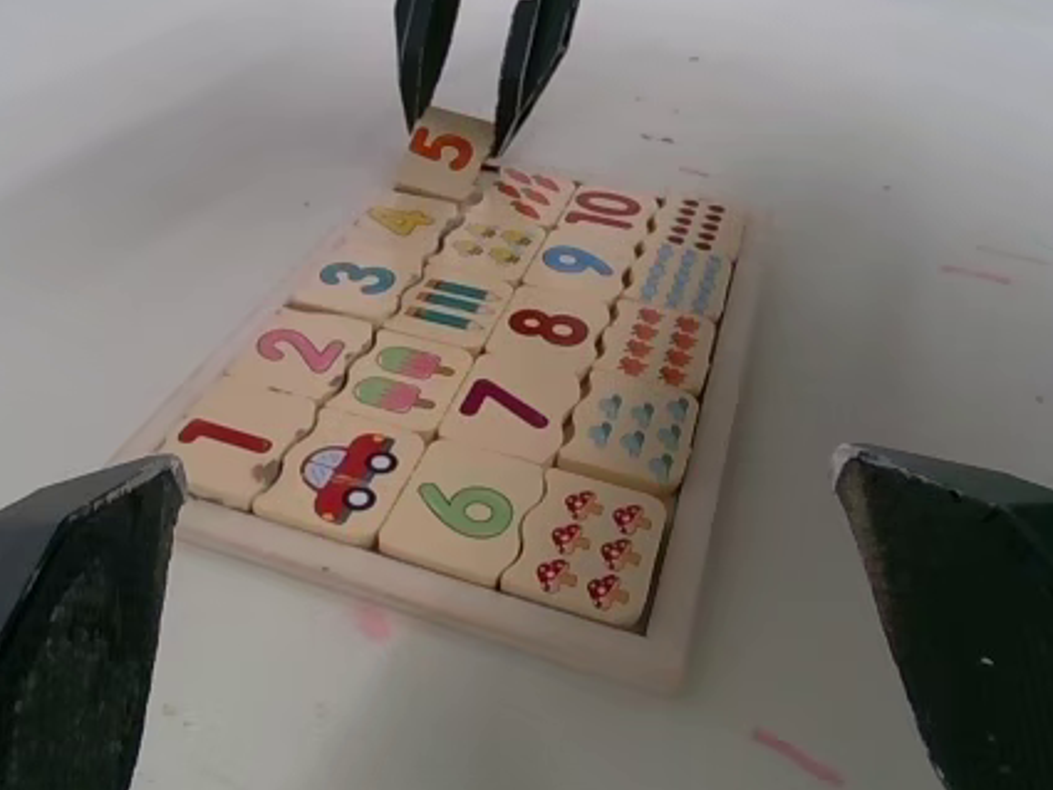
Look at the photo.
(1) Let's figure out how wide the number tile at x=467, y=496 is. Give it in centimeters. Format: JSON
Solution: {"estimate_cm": 2.5}
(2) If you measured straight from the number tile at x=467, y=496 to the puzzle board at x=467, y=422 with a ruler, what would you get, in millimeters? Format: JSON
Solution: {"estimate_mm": 24}
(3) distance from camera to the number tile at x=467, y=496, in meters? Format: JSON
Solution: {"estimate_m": 0.209}
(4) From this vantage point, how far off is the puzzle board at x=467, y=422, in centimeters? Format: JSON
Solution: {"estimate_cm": 22.9}
